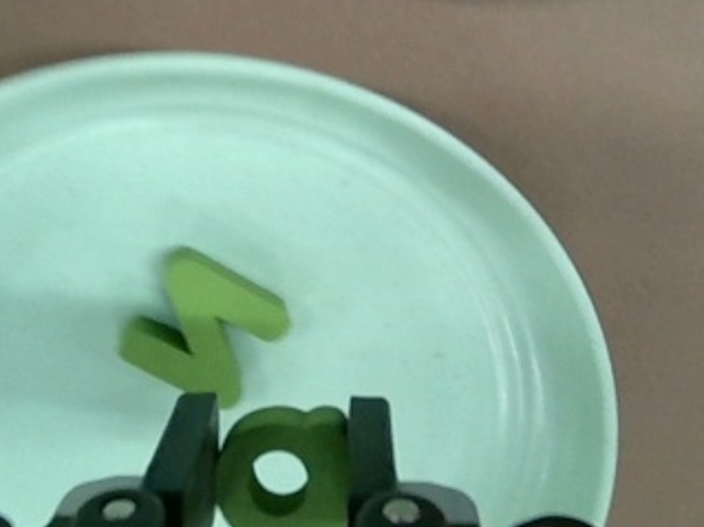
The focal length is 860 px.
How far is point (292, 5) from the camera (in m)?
0.188
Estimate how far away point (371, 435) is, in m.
0.144
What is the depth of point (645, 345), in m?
0.220
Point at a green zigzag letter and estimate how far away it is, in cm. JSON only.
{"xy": [193, 358], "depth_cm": 19.5}
